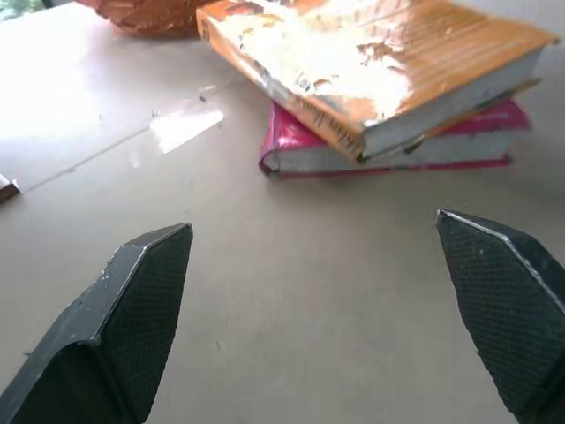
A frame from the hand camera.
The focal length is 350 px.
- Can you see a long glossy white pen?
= nope
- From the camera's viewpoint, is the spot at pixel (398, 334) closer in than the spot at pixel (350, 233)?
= yep
